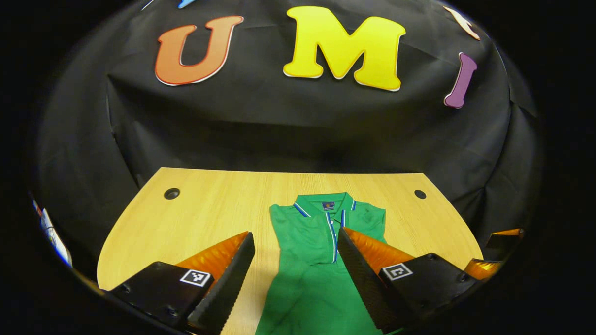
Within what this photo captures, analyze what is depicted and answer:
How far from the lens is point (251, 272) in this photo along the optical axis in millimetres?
228

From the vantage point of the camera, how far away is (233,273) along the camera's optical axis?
69 millimetres

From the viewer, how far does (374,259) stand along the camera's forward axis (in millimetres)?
76

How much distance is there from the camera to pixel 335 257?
0.255 meters

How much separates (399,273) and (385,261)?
2.3 centimetres

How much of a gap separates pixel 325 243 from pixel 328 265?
5.5cm

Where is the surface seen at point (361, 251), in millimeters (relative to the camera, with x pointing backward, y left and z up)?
(-91, -45, -67)

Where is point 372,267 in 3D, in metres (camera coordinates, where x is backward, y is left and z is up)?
(-0.068, -0.044, -0.068)

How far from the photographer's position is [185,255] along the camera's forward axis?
0.224 metres

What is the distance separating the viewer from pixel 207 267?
0.065m

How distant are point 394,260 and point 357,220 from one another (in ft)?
0.951

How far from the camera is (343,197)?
405 mm

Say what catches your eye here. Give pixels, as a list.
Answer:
- green polo shirt [321, 268]
- counter [199, 215]

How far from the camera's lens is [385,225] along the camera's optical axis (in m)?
0.337
